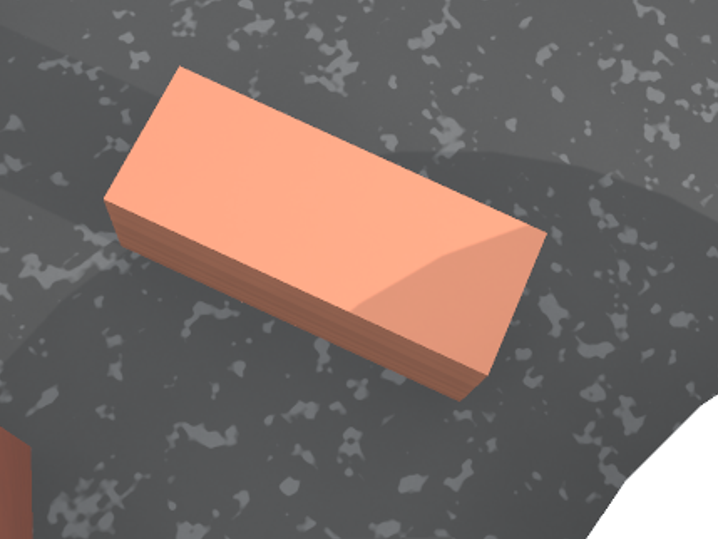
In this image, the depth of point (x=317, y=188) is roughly 7.2 inches.
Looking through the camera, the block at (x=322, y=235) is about 7.1 inches away.
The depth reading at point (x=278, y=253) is 7.1 inches.
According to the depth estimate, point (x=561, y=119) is 8.7 inches from the camera.
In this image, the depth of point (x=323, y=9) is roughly 8.8 inches.
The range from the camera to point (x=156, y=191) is 7.1 inches.
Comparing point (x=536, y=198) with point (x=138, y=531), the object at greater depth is point (x=536, y=198).
